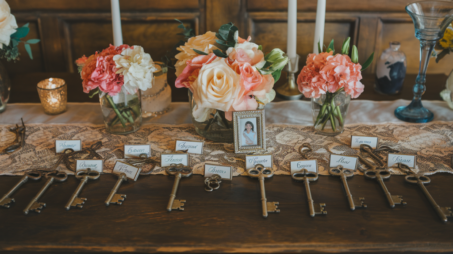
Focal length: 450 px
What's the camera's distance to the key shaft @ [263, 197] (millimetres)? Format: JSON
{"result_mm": 696}
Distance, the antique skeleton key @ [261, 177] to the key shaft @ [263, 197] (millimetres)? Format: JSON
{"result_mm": 50}
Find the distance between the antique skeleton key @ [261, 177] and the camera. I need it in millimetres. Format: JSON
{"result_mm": 739}
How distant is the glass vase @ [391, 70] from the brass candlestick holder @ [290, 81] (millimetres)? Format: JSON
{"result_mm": 226}
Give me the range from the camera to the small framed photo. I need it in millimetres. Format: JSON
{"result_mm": 788}
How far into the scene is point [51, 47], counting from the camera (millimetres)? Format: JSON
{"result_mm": 1293}
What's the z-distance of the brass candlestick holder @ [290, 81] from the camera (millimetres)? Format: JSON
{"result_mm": 1063}
